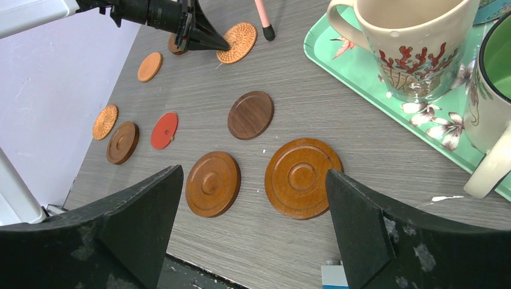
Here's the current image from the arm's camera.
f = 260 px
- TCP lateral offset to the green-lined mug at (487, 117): right 19 cm
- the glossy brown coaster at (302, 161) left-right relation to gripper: right
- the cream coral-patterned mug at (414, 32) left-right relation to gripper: right
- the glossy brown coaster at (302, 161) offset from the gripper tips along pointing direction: 13 cm
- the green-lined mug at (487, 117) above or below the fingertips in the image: above
